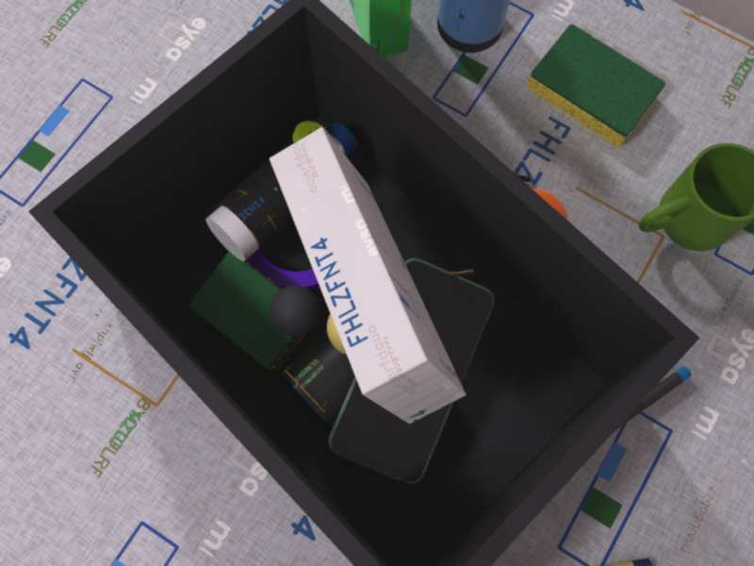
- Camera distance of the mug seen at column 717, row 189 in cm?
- 73.2 cm
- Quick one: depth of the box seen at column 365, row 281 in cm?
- 47.2 cm
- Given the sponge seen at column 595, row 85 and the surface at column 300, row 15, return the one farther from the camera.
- The sponge seen at column 595, row 85
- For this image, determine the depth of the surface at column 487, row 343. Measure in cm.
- 69.0 cm
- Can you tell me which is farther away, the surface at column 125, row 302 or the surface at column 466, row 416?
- The surface at column 466, row 416
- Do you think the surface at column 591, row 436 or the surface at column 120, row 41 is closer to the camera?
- The surface at column 591, row 436
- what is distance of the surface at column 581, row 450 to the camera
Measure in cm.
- 50.0 cm
